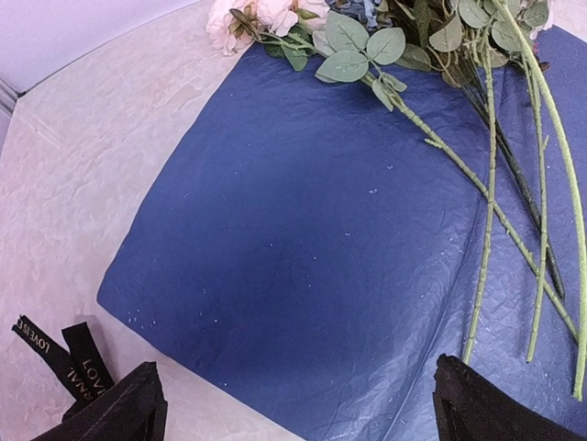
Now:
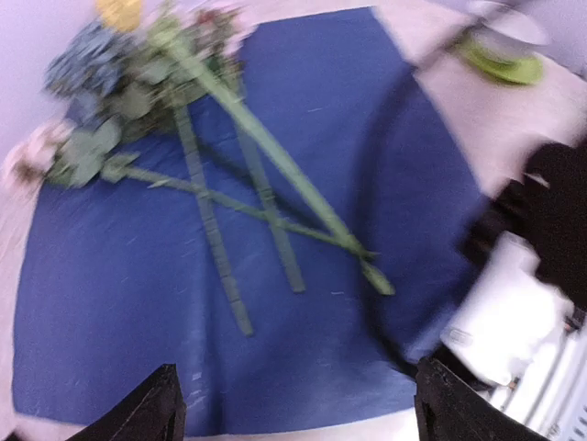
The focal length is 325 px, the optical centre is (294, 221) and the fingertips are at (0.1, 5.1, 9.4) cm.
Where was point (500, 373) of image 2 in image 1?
out of view
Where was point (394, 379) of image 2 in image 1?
out of view
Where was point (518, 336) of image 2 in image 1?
out of view
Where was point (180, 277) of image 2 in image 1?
[422, 277]
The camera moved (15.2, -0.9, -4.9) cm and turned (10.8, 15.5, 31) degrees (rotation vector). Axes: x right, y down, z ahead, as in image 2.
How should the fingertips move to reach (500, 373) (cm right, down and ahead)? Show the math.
Match in image 1: out of view, so can't triangulate
Estimated depth ≈ 11.7 cm
Right of the camera ≈ 9.5 cm
Down from the camera ≈ 7.0 cm
From the fingertips = (right, down, depth) - fingertips = (9.5, 7.0, 11.7) - (0.1, 5.1, 9.4) = (9.4, 1.9, 2.3) cm
Between the fingers? no
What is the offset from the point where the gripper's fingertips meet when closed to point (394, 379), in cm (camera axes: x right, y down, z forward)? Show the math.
Match in image 1: out of view, so can't triangulate
Estimated depth ≈ 22.2 cm
Right of the camera ≈ 7.7 cm
Down from the camera ≈ 12.2 cm
From the fingertips = (right, down, depth) - fingertips = (7.7, 12.2, 22.2) - (0.1, 5.1, 9.4) = (7.6, 7.1, 12.8) cm
Between the fingers? no
